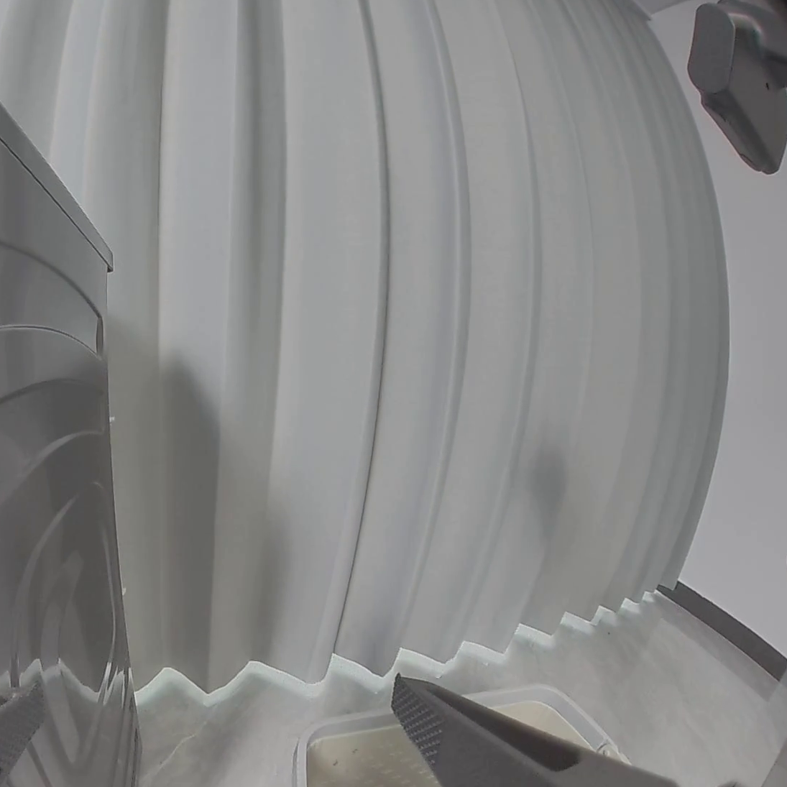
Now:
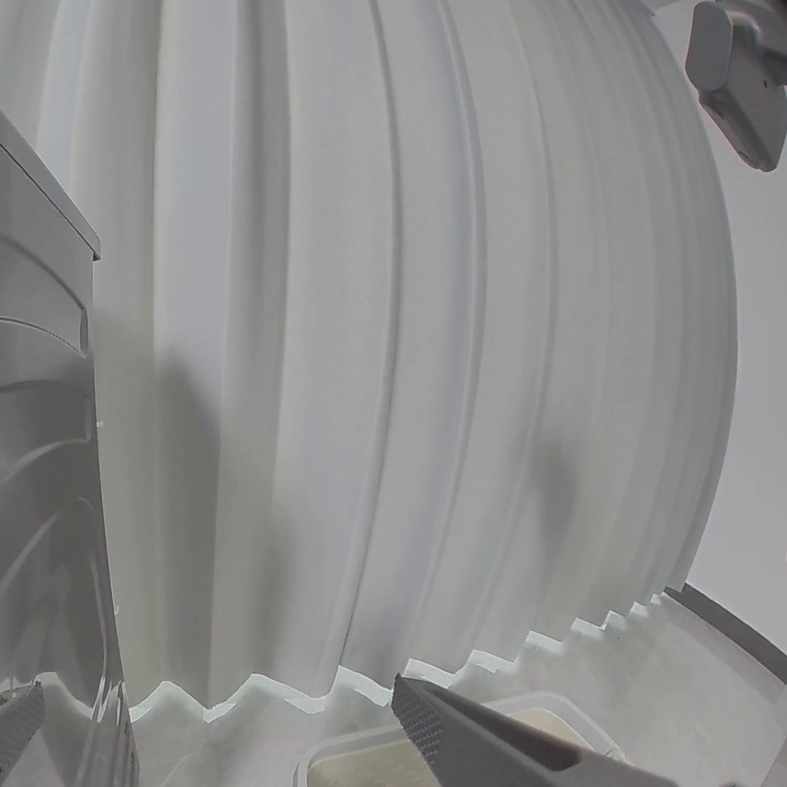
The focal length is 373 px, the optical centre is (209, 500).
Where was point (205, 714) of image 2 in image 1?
[205, 698]
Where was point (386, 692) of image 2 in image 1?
[380, 681]
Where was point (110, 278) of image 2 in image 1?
[120, 286]
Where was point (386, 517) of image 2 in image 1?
[376, 510]
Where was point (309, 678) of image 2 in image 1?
[304, 665]
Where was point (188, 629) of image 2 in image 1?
[189, 615]
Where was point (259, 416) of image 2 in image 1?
[257, 414]
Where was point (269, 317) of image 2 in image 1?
[266, 323]
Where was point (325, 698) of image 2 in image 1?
[320, 684]
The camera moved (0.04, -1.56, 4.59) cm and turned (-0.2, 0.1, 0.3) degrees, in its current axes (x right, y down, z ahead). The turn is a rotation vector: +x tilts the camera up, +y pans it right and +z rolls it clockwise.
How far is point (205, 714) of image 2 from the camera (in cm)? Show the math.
Same point in image 1: (205, 698)
Lens distortion: too large to triangulate
Depth: about 73.2 cm
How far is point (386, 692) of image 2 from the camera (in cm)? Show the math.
Same point in image 1: (380, 681)
Lens distortion: too large to triangulate
Depth: about 75.7 cm
